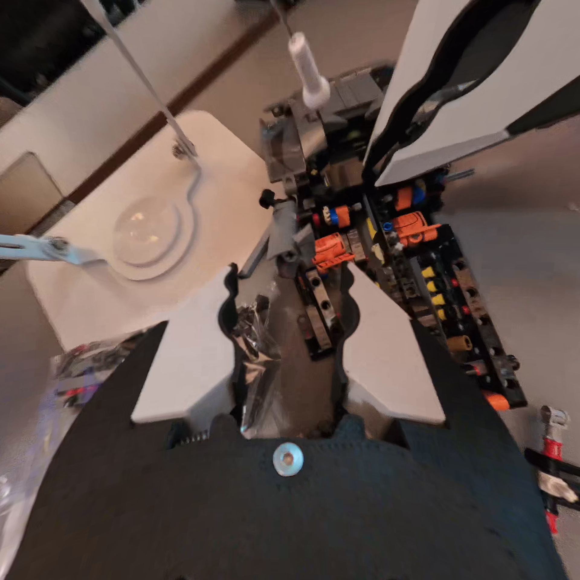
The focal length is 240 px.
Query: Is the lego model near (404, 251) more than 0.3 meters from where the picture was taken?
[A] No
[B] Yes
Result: [A]
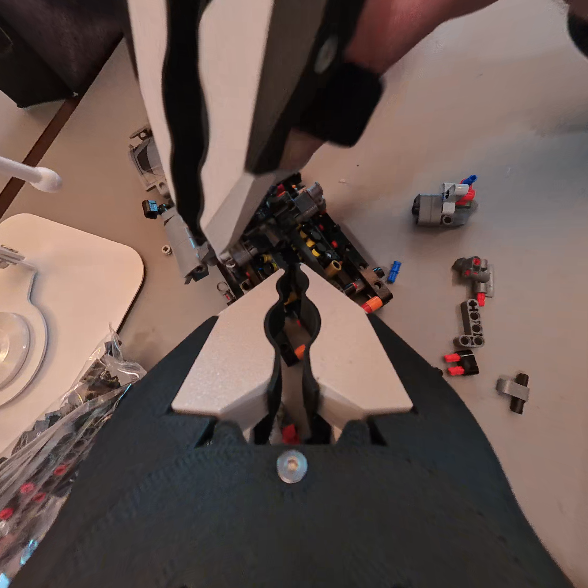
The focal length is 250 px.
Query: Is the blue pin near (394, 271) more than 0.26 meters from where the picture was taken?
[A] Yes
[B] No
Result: [B]
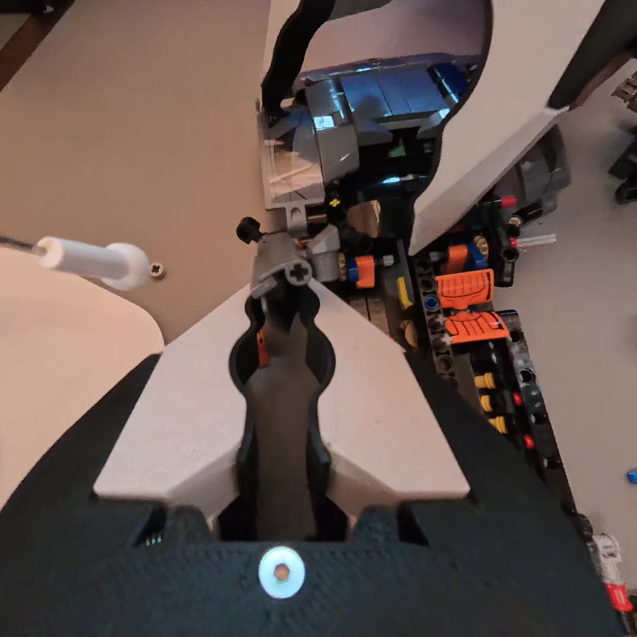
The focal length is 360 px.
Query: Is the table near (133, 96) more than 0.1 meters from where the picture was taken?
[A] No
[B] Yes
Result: [B]
